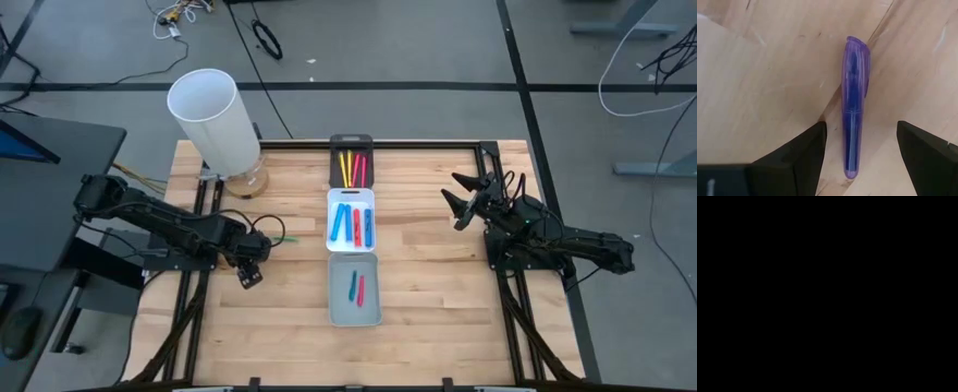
Q1. gap between jaw tips and the purple marker at (855, 103)? Answer in a sentence.
A1. I estimate 0.025 meters.

